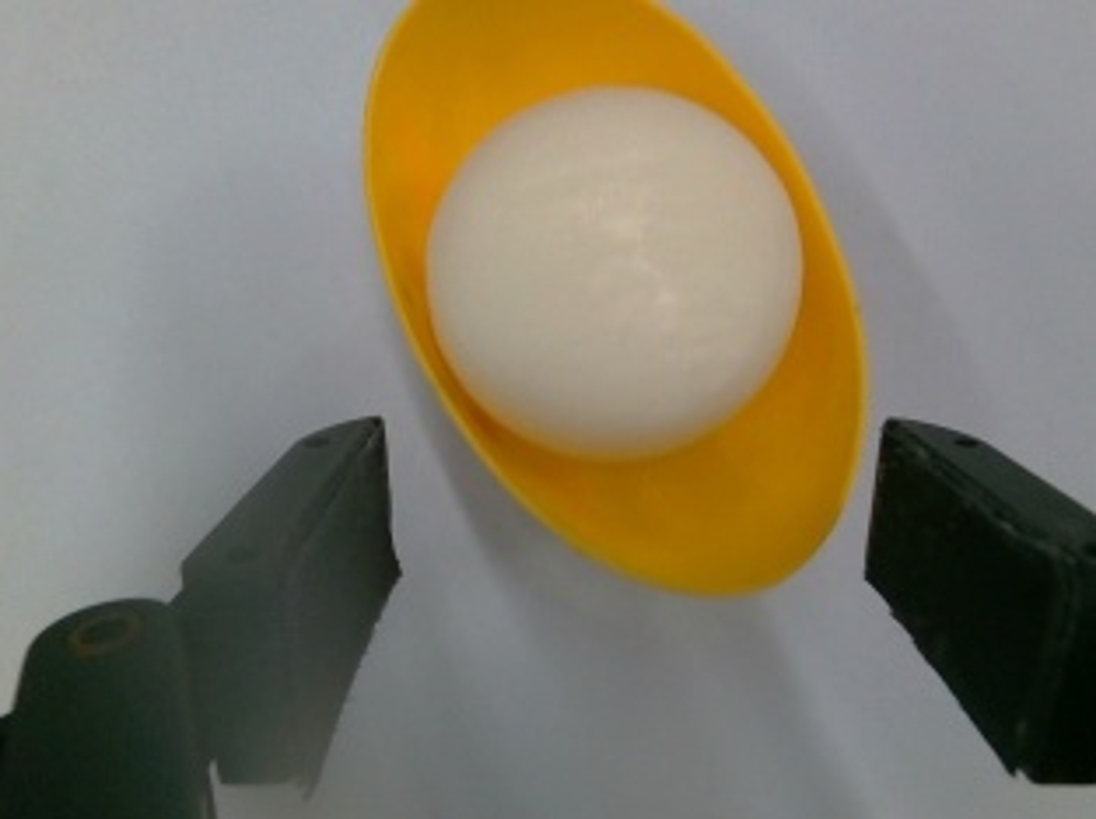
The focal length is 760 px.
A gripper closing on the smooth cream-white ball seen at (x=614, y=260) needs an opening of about 6.2 cm.
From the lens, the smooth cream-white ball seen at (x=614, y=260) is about 12.1 cm away.
